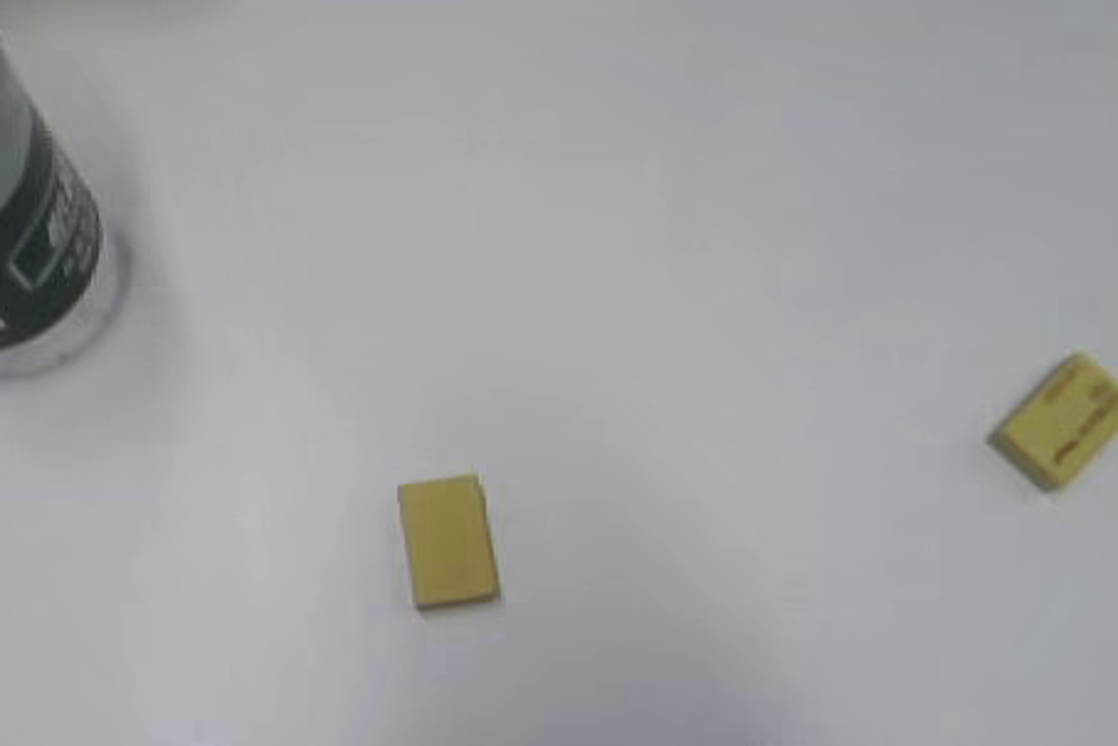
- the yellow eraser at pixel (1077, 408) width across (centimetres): 2
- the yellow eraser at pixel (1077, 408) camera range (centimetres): 32
